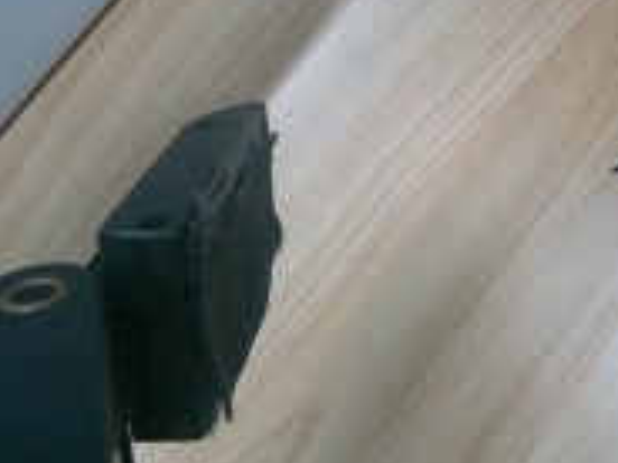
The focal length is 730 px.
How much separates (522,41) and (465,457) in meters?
0.095

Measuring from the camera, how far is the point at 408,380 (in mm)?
159

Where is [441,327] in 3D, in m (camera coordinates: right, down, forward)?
(0.029, 0.021, 0.159)

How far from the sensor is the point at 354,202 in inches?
6.53

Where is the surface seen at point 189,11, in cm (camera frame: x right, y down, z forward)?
(-2.8, -5.3, 17.8)

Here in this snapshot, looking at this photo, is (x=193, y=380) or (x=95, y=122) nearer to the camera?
(x=193, y=380)

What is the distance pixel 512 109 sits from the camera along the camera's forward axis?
0.539 feet

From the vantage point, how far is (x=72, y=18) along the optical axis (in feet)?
0.545

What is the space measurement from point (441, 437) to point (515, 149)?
6.6 centimetres

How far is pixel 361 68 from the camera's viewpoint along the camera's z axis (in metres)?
0.170

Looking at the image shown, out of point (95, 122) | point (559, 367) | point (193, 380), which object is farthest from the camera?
point (95, 122)

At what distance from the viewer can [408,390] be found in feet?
0.519

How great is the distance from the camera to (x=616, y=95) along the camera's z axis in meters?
0.161

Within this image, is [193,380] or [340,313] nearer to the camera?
[193,380]

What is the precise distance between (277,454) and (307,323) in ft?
0.091

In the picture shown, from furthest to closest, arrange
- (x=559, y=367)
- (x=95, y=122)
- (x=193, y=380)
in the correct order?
(x=95, y=122) → (x=559, y=367) → (x=193, y=380)

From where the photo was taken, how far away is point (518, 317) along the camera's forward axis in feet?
0.516

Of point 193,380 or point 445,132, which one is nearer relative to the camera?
point 193,380

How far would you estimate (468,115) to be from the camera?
16.5cm

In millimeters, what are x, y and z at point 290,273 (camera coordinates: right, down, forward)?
(-3, 9, 165)

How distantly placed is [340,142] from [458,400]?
6.3 cm

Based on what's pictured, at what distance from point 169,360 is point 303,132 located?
10.1cm
